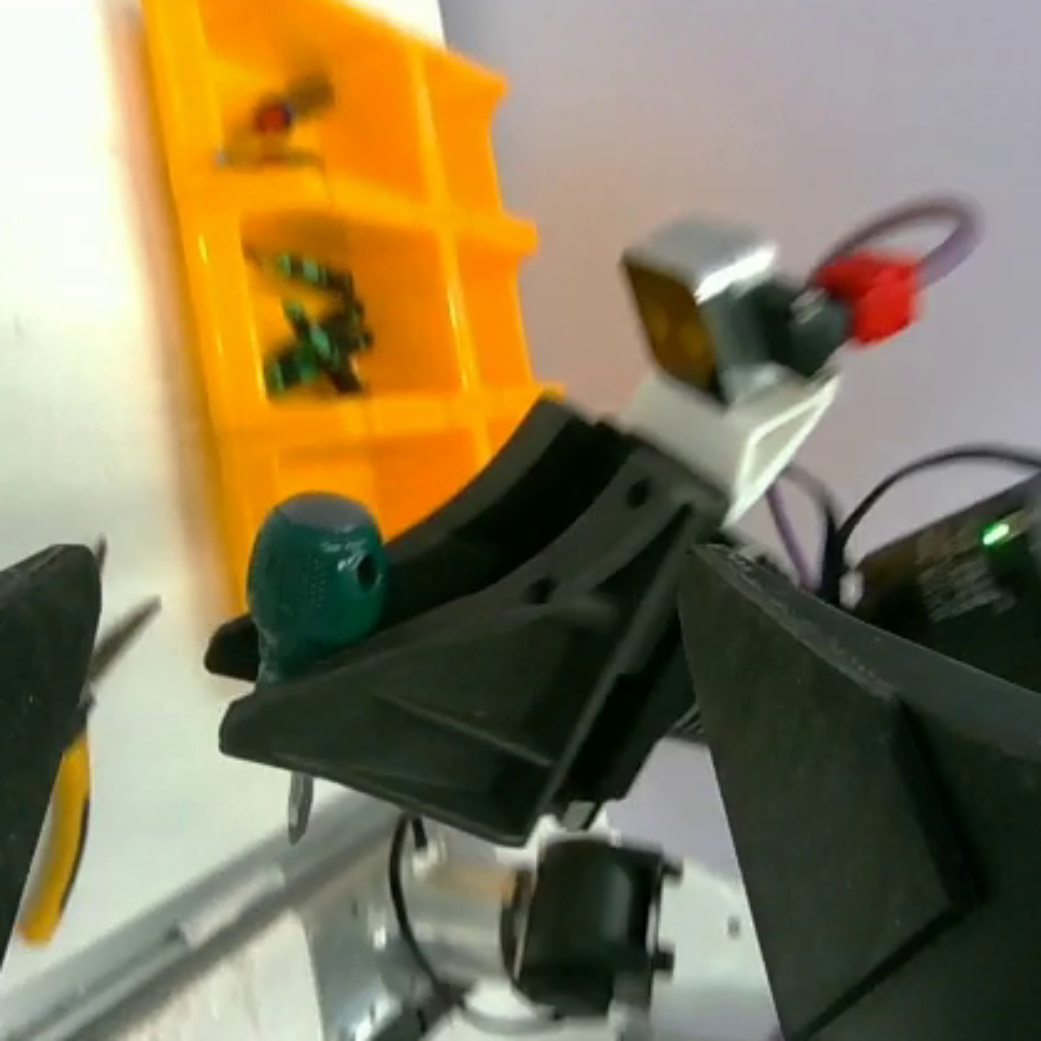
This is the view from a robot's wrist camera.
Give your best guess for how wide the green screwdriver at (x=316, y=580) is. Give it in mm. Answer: About 35 mm
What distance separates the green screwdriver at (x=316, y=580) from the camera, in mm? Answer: About 231 mm
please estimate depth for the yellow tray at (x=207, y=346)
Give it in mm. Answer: About 491 mm
